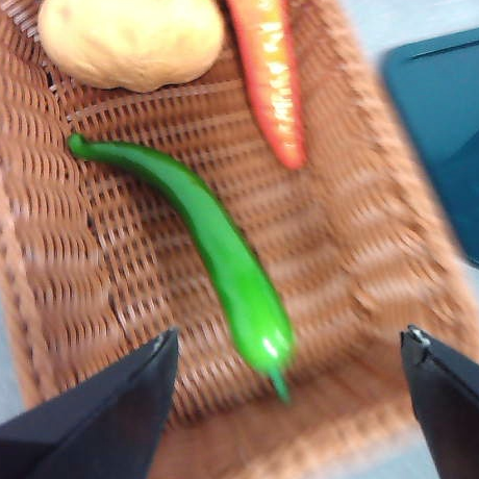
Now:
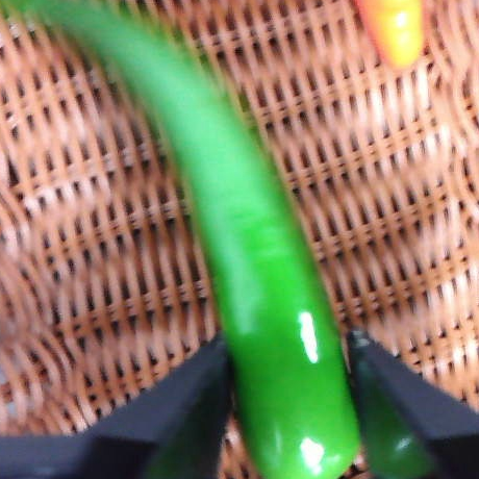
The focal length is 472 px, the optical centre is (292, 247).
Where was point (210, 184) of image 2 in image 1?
[201, 217]
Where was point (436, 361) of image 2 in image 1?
[322, 317]
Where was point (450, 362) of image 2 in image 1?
[330, 318]
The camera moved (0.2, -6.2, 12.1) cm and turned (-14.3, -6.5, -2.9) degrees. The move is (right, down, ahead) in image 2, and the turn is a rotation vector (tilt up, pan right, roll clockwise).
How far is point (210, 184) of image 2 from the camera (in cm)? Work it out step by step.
Same point in image 1: (201, 217)
Lens distortion: small
With the camera's turn undone = (201, 217) rotated by (14.3, 6.5, 2.9) degrees = (257, 92)
Shift in y = 92 - 184 = -92 px
Pixels from centre = 92 - 247 = -155 px
Depth = (focal length * move down - pixels from centre * move ahead) / shift = (472 * (-6.2) - (-155) * 12.1) / (-92) = (-2926.4 - (-1875.5)) / (-92) = -1050.9 / (-92) = 11.4 cm
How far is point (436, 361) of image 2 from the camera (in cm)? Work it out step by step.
Same point in image 1: (322, 317)
Lens distortion: small
With the camera's turn undone = (322, 317) rotated by (14.3, 6.5, 2.9) degrees = (376, 201)
Shift in y = 201 - 361 = -160 px
Pixels from centre = 201 - 247 = -46 px
Depth = (focal length * move down - pixels from centre * move ahead) / shift = (472 * (-6.2) - (-46) * 12.1) / (-160) = (-2926.4 - (-556.6)) / (-160) = -2369.8 / (-160) = 14.8 cm
